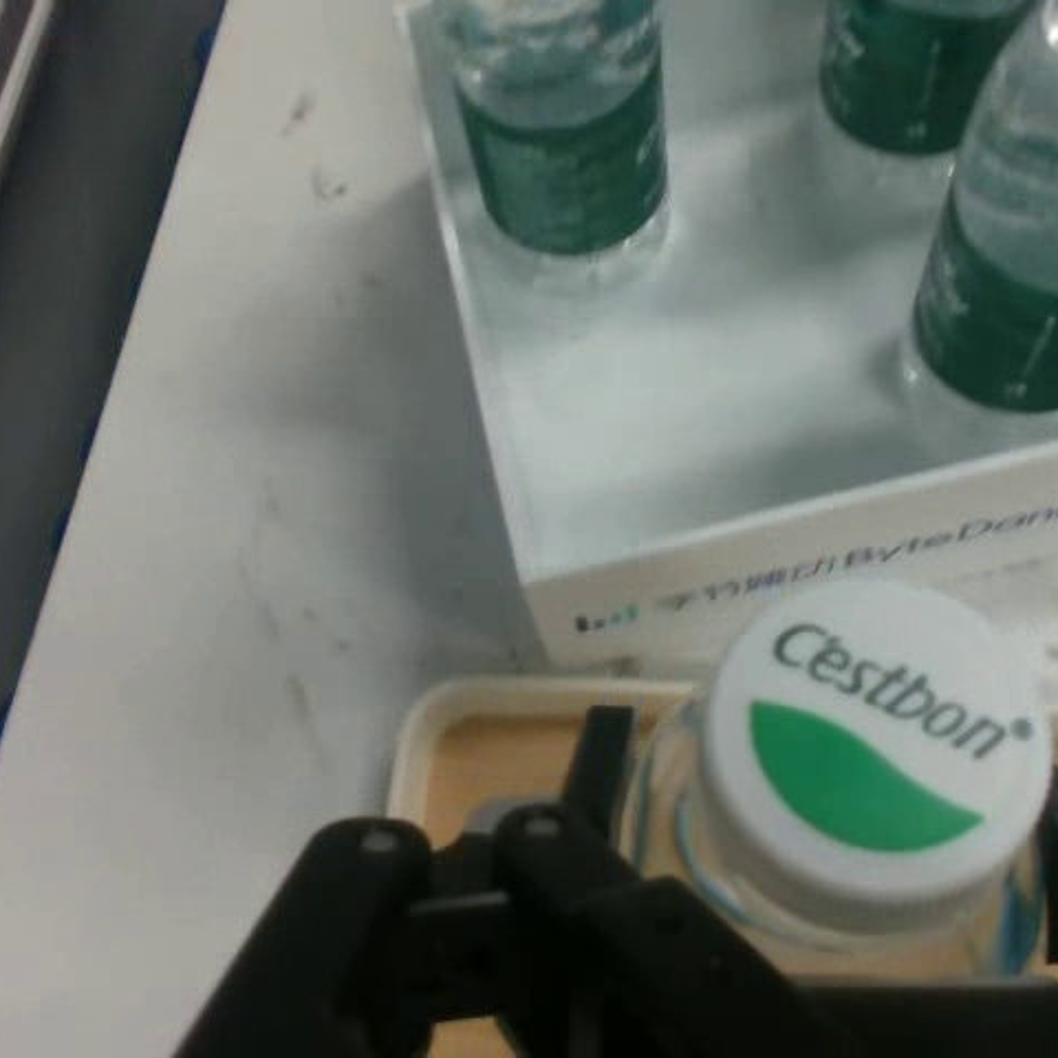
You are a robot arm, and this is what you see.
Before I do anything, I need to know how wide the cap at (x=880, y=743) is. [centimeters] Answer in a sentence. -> It's about 3.4 centimetres across.
